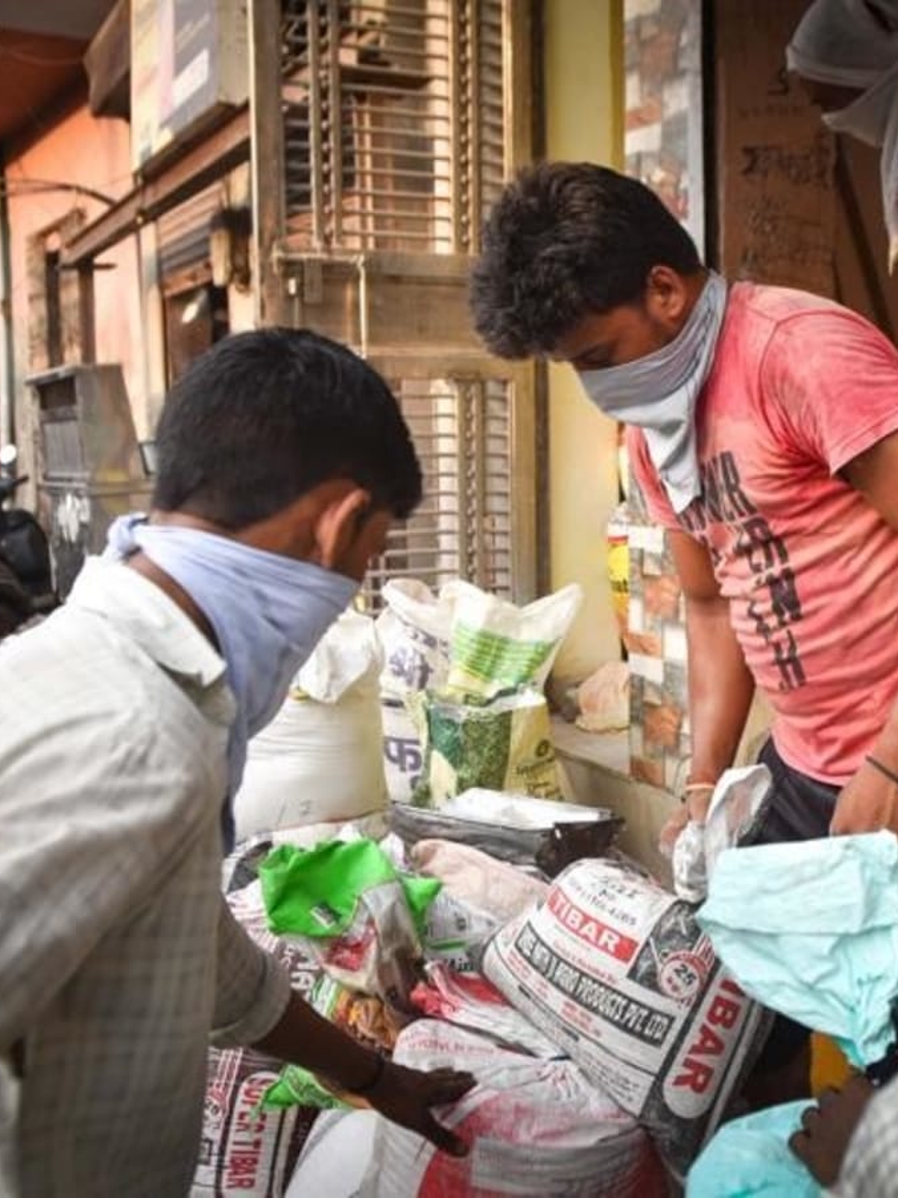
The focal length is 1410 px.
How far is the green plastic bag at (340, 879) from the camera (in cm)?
300.8
